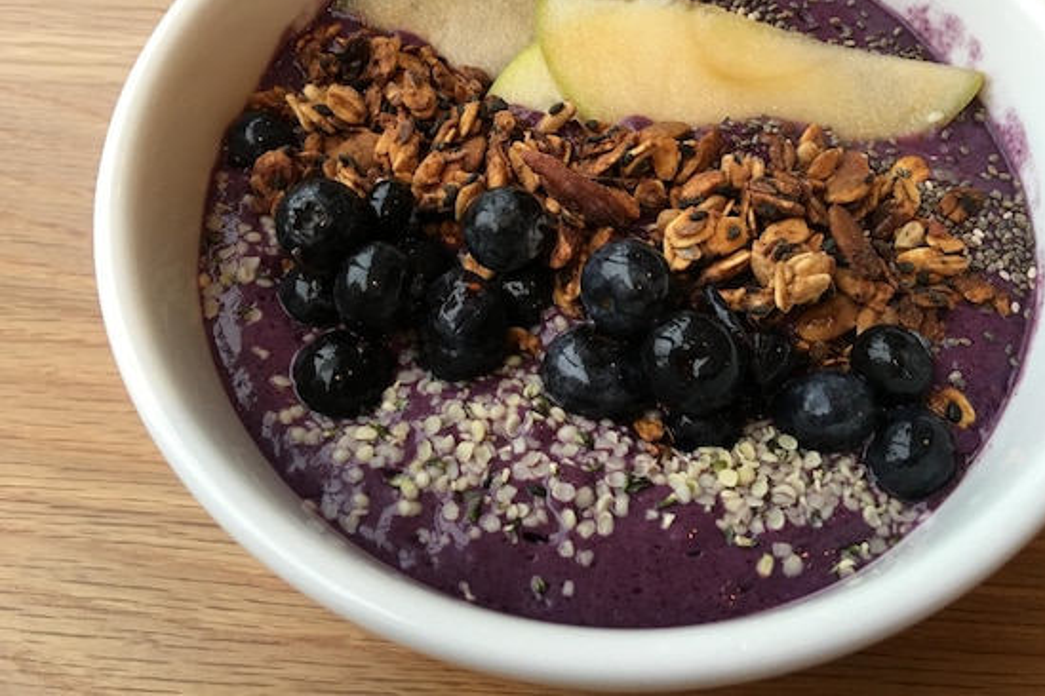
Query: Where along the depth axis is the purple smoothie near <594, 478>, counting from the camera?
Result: 0.257 m.
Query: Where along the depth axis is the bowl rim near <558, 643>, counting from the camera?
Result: 0.227 m.
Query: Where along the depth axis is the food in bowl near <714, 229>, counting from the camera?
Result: 0.272 m.
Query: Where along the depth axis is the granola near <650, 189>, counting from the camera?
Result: 0.279 m.
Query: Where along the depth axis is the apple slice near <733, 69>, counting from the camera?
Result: 0.299 m.
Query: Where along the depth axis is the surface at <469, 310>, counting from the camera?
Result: 0.261 m.
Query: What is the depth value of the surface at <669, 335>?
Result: 0.256 m.
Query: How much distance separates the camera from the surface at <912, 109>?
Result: 0.299 m.
